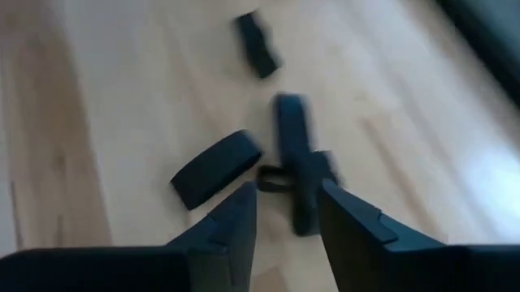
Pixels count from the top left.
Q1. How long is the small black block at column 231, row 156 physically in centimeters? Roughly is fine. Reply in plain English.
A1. around 5 cm

